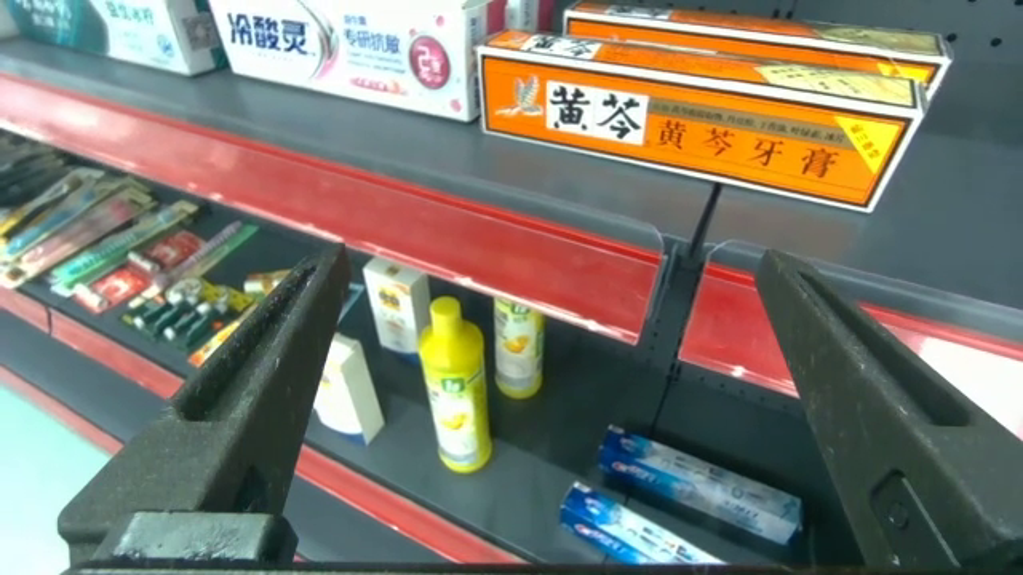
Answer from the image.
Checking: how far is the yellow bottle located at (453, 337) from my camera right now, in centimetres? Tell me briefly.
The camera sees the yellow bottle located at (453, 337) at a depth of 46.2 cm.
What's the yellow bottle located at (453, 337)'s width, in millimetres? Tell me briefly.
The yellow bottle located at (453, 337) is roughly 53 mm across.
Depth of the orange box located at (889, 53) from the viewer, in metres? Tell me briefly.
The camera sees the orange box located at (889, 53) at a depth of 0.250 m.
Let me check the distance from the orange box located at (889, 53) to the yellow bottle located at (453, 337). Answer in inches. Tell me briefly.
The orange box located at (889, 53) and the yellow bottle located at (453, 337) are 13.7 in apart.
